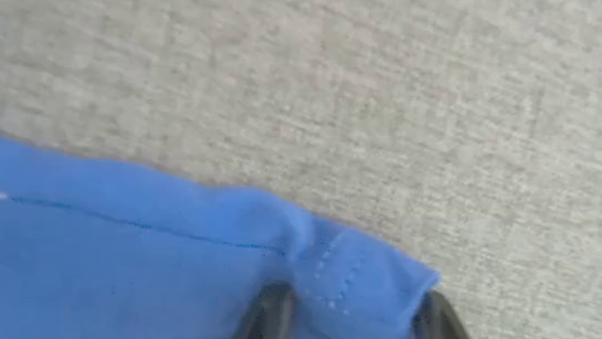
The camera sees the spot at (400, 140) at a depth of 100 millimeters.
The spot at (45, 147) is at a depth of 89 millimeters.
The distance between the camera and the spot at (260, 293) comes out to 93 millimeters.
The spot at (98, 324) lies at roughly 89 millimeters from the camera.
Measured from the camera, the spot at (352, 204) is 98 millimeters away.
